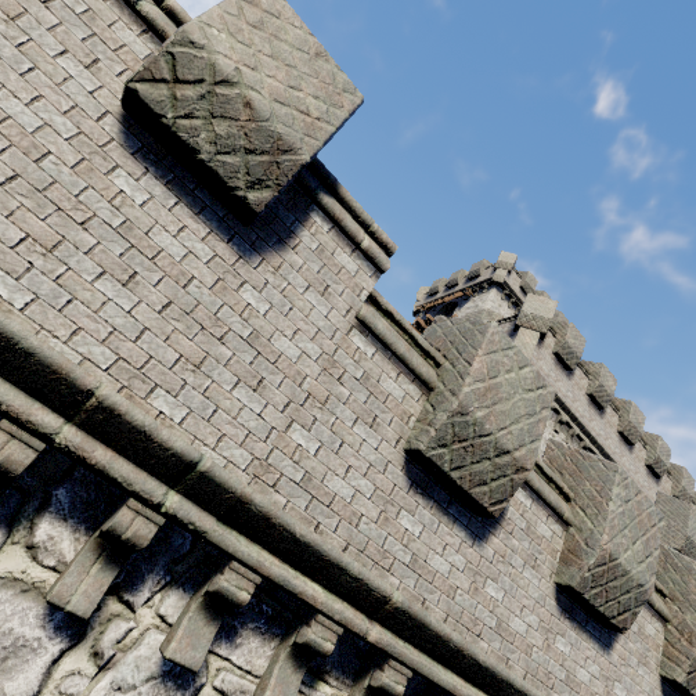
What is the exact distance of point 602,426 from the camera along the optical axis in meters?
21.3

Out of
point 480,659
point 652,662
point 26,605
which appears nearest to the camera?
point 26,605

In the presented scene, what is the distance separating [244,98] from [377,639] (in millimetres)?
5028

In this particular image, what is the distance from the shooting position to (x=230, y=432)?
12.0 feet

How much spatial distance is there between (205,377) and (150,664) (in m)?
2.36

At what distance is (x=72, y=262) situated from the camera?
3.27 m

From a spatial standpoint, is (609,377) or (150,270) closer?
(150,270)

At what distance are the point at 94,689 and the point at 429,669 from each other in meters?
3.06

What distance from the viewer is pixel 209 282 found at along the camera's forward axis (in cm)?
382

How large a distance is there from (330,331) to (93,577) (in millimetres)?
2805

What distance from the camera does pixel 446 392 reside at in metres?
4.81

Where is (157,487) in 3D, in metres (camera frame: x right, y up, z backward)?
(-1.46, -1.07, -3.35)

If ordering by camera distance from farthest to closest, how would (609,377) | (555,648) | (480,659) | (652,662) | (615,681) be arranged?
(609,377)
(652,662)
(615,681)
(555,648)
(480,659)

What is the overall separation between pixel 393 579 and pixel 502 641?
1.82 meters

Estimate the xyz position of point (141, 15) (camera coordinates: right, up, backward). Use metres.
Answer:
(-1.77, 2.85, -3.90)

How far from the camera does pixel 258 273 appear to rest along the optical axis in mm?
4090

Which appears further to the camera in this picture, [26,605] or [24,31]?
[24,31]

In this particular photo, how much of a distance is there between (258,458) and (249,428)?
269mm

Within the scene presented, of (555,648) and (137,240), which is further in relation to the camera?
(555,648)

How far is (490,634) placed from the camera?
487 centimetres

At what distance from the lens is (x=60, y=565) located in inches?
128

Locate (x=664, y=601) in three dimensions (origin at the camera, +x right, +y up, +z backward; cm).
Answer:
(522, -417, -717)

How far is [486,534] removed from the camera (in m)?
5.12
